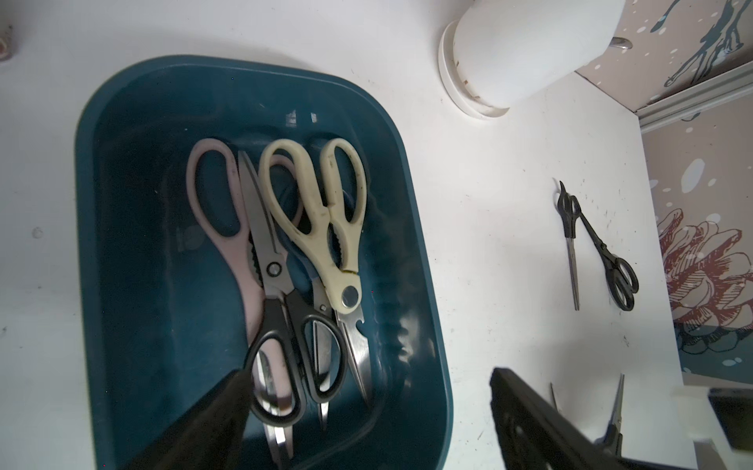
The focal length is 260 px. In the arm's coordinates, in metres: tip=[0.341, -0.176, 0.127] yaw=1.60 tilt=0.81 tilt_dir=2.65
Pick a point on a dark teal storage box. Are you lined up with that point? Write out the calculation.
Dark teal storage box: at (160, 297)
Spot straight below the gripper: (307, 339)
Offset right in the image ≈ -0.084 m
Offset up in the image ≈ 0.025 m
Image right, in the arm's axes = (cos(yaw), sin(yaw)) = (cos(1.60), sin(1.60)) = (-0.029, 1.000)
Image up, in the arm's axes = (-sin(yaw), cos(yaw)) = (-1.000, -0.029)
Move = offset right × image right + offset up × image up = -0.084 × (-0.029, 1.000) + 0.025 × (-1.000, -0.029) = (-0.023, -0.085) m
Target = tip + move = (0.341, -0.176) + (-0.023, -0.085) = (0.318, -0.261) m
Distance to move = √((-0.023)² + (-0.085)²) = 0.088 m
Lined up (within 0.02 m)? 0.088 ≥ 0.02, so no
